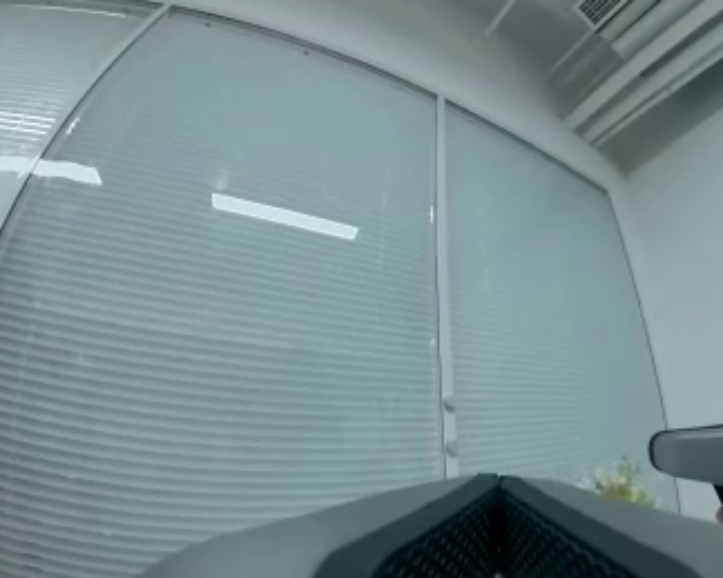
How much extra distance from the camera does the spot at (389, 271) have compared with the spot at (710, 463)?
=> 80.4 centimetres
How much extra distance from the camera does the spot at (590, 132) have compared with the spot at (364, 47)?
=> 35.8 centimetres
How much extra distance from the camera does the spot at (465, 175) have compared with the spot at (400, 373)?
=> 35.6 centimetres
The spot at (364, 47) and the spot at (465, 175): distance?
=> 68.6 centimetres
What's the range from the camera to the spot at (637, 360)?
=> 105.5 centimetres
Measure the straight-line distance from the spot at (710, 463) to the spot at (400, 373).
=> 71.2 centimetres
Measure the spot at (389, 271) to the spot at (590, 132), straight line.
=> 171.1 centimetres
